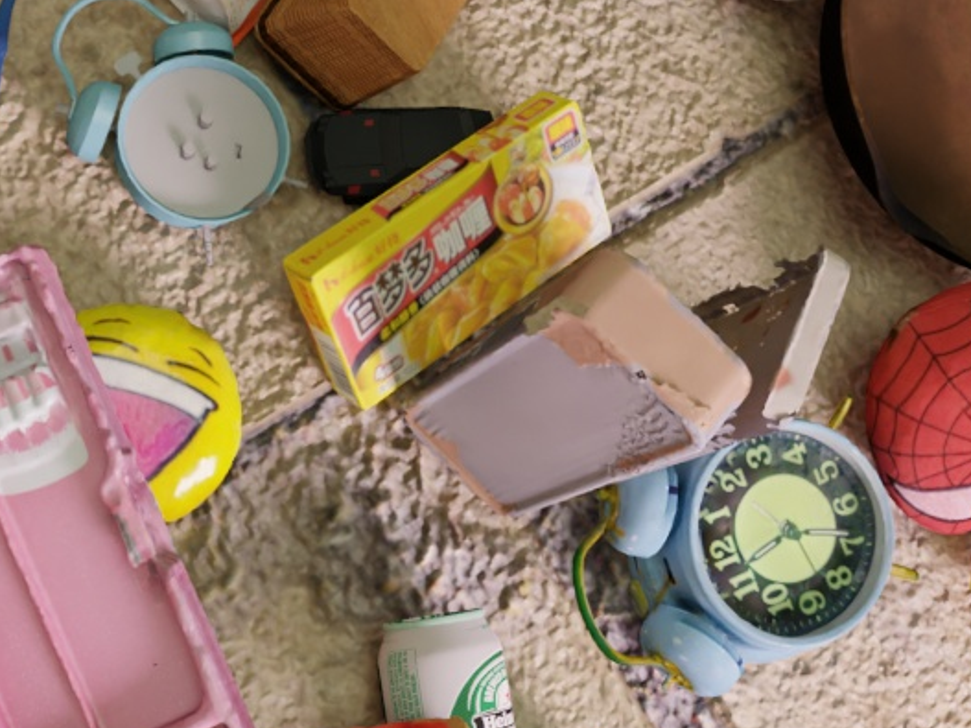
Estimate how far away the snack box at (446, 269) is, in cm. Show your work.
Edge pixels: (312, 341), (592, 155)
Actual size ~ 14.9 cm
Size in pixels = sqrt((592 - 312)**2 + (341 - 155)**2) = 336 px
Focal length ~ 1690 px
Distance from the camera = focal length * actual size / size in pixels = 1690 * 14.9 / 336 = 74.9 cm
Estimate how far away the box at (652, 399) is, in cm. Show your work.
Edge pixels: (405, 422), (848, 274)
Actual size ~ 18.5 cm
Size in pixels = sqrt((848 - 405)**2 + (422 - 274)**2) = 467 px
Distance from the camera = focal length * actual size / size in pixels = 1690 * 18.5 / 467 = 66.9 cm
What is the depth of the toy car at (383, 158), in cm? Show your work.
Edge pixels: (310, 123), (493, 119)
Actual size ~ 8.3 cm
Size in pixels = sqrt((493 - 310)**2 + (123 - 119)**2) = 183 px
Distance from the camera = focal length * actual size / size in pixels = 1690 * 8.3 / 183 = 76.7 cm
